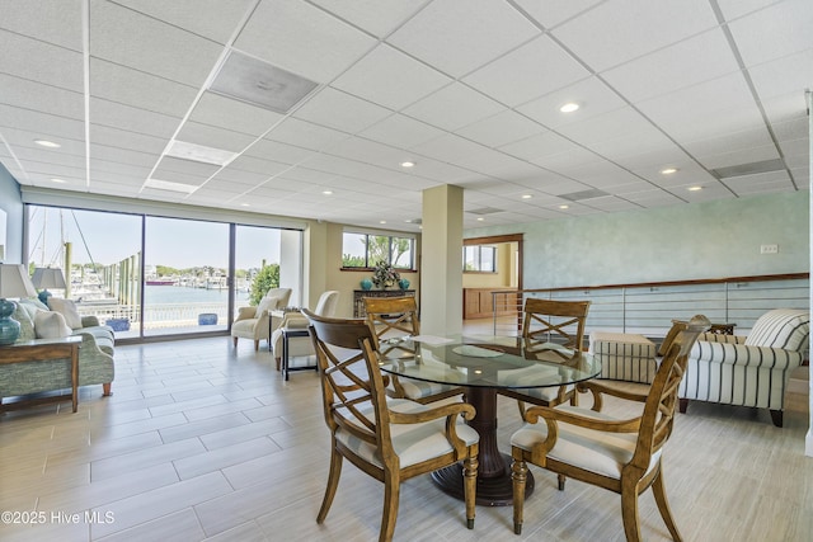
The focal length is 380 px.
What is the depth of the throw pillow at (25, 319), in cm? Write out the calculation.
Endpoints: (19, 302), (28, 341)
Actual span ≈ 36.3 cm
Apparent span = sqrt((28 - 19)^2 + (341 - 302)^2) = 40 px
Depth = focal length * actual span / apparent span = 380 * 36.3 / 40 = 344.8 cm
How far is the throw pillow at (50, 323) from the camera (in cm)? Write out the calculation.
Endpoints: (34, 329), (71, 329)
Actual span ≈ 34.5 cm
Apparent span = 71 - 34 = 37 px
Depth = focal length * actual span / apparent span = 380 * 34.5 / 37 = 354.3 cm
